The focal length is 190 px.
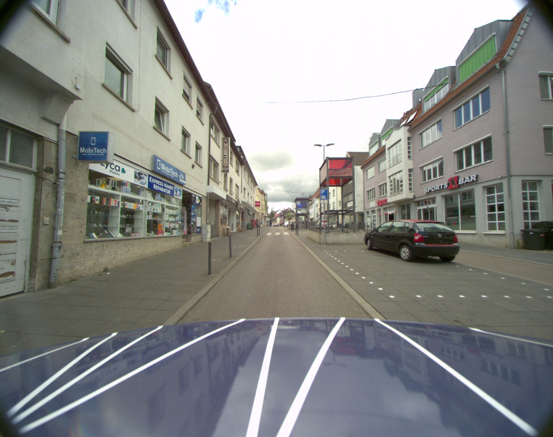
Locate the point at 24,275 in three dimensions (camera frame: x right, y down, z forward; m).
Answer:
(-4.80, 1.04, 3.68)

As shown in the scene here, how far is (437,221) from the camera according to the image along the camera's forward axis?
15.2 m

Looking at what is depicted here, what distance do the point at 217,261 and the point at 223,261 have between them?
0.26 meters

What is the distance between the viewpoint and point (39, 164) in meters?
3.83

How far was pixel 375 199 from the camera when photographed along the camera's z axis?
985 inches

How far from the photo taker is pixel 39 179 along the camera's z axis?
3831 millimetres

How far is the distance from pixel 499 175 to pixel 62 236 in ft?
60.8

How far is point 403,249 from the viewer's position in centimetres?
690

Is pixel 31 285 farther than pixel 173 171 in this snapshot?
No

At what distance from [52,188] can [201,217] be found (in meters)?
8.01

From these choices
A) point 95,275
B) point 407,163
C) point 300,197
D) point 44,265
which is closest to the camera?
point 44,265

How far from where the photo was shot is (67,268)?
14.2 feet

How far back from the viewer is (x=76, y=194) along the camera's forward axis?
4.51 meters

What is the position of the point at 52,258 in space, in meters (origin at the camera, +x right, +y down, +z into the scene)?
(-4.56, 0.76, 3.93)

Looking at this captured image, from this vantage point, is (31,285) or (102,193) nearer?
(31,285)

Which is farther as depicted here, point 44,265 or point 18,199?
point 44,265

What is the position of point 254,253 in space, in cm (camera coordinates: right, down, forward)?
(-119, 167, 994)

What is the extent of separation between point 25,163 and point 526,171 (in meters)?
19.3

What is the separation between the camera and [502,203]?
10954 millimetres

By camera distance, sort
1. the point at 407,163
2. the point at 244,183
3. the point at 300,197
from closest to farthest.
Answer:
the point at 407,163 → the point at 244,183 → the point at 300,197

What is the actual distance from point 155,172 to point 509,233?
17.5 m

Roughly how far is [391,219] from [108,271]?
88.6 ft

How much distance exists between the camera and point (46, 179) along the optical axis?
12.8 feet
